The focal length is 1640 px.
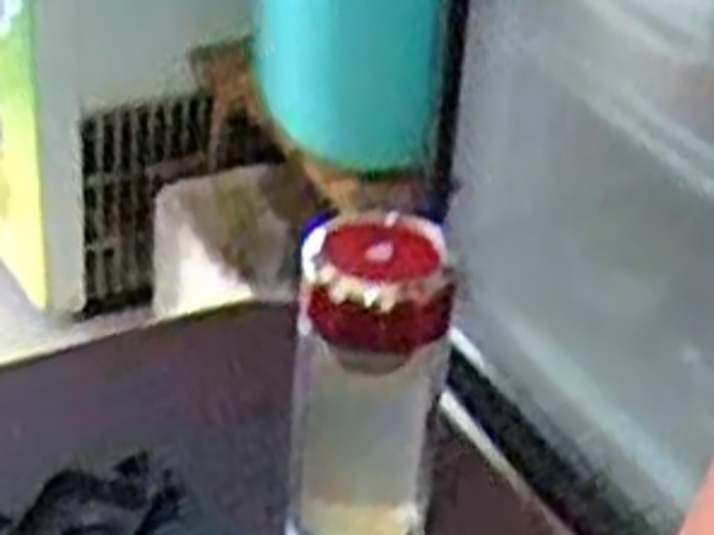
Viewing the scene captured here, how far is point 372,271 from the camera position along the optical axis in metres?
0.704

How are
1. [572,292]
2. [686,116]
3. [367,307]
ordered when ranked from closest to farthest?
1. [367,307]
2. [686,116]
3. [572,292]

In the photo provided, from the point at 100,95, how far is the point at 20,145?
0.151 meters

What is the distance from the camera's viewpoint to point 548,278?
5.803 ft

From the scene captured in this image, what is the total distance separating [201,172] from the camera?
2179mm

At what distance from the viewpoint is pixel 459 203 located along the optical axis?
1690mm

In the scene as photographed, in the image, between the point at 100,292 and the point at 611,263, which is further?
the point at 100,292

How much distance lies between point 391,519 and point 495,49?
97.1 centimetres

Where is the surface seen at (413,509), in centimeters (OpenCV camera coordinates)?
(2.7, 11.5, 77.0)

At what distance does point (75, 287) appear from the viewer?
224.1cm

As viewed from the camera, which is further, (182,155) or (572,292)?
(182,155)

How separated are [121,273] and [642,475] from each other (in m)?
0.982

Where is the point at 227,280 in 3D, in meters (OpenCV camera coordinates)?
(-0.163, 0.017, 2.083)

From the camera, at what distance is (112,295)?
7.464 ft

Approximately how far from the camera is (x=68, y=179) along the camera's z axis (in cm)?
232.4

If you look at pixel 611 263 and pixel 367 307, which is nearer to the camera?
pixel 367 307

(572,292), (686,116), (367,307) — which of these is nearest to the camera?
(367,307)

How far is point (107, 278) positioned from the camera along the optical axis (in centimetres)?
226.0

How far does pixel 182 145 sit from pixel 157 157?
3.8 cm

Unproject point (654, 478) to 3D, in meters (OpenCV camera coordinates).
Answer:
(0.274, 0.194, 1.500)

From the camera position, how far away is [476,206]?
5.552 feet

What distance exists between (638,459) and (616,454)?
2.2cm

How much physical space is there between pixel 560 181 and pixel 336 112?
1.325 feet
